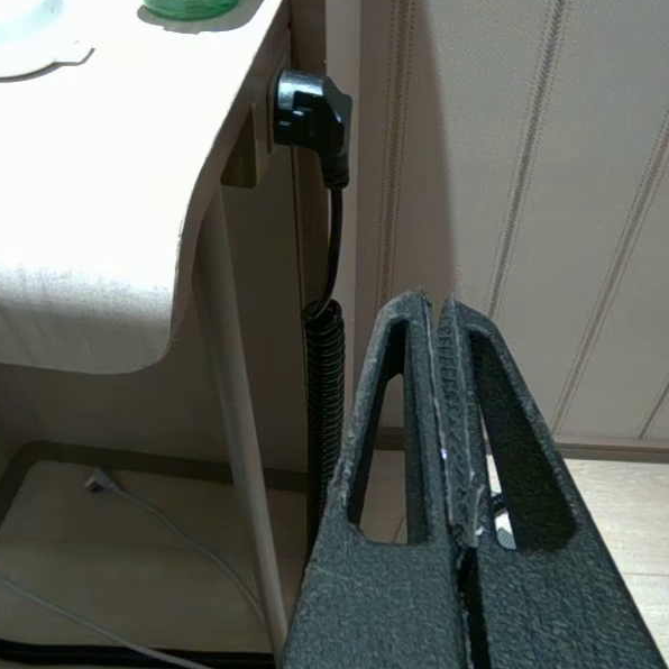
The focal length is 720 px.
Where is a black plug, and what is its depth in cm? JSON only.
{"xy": [311, 102], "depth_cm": 31.4}
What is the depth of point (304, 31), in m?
0.362
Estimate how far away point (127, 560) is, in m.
0.902
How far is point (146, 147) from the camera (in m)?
0.244
